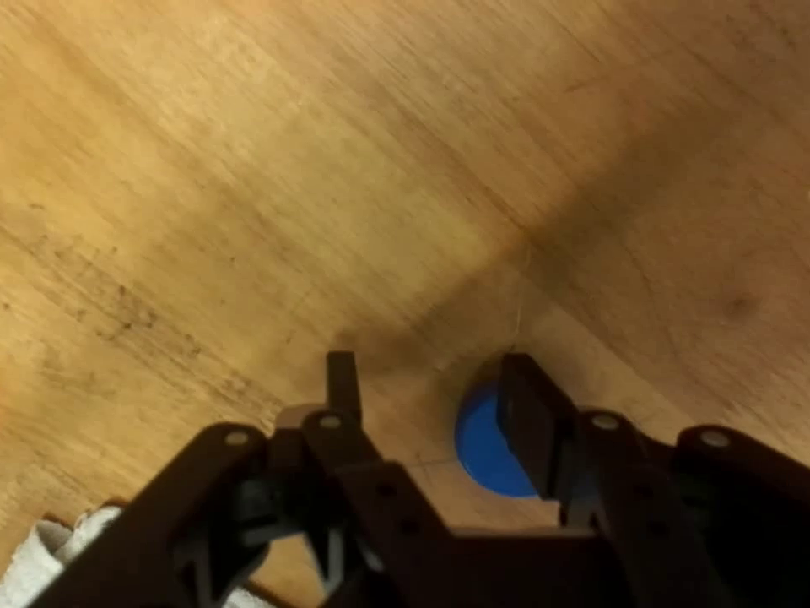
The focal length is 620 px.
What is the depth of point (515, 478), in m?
0.183
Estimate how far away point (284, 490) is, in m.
0.117
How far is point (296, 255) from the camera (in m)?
0.185
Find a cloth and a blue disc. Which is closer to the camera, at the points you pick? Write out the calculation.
Cloth: pixel (55, 543), depth ≈ 21.7 cm
Blue disc: pixel (486, 457), depth ≈ 18.3 cm
Depths: 18.3 < 21.7
Closer: blue disc
